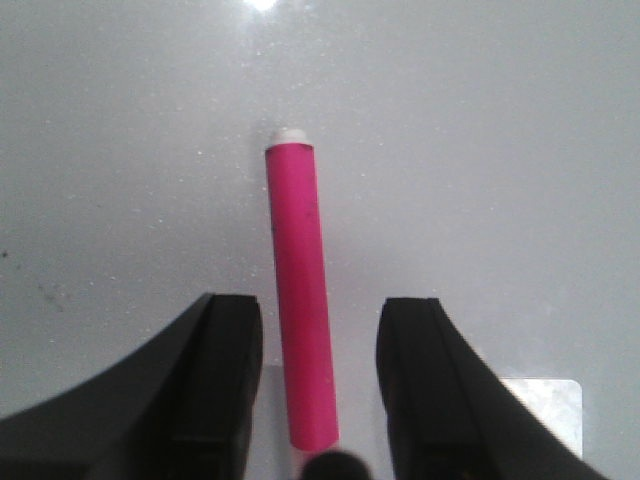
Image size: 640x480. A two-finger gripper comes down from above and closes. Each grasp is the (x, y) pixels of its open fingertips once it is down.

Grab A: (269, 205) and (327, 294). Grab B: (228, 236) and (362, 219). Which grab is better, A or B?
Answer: B

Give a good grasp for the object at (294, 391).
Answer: [[242, 302], [361, 290]]

